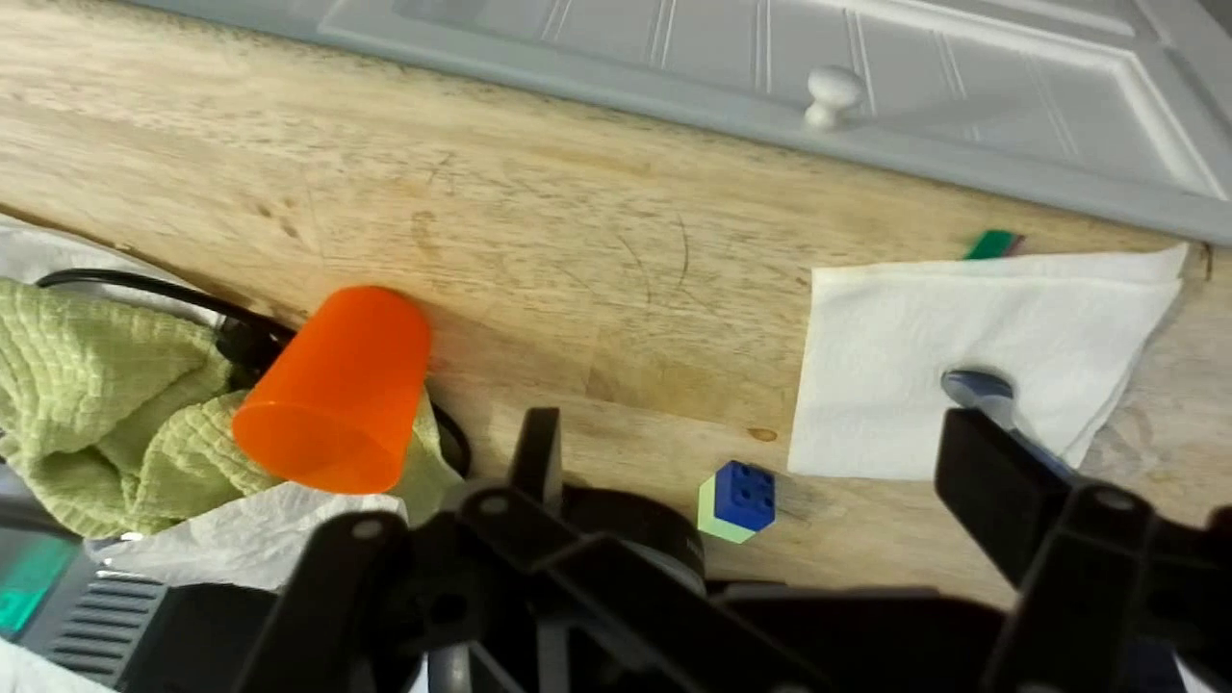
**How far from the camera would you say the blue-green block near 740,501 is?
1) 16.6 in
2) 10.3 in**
1)

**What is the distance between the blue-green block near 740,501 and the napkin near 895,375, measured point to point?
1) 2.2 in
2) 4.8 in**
2)

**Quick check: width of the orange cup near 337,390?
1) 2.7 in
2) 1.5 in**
1)

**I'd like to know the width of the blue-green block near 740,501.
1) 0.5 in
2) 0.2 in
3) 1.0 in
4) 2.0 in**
4)

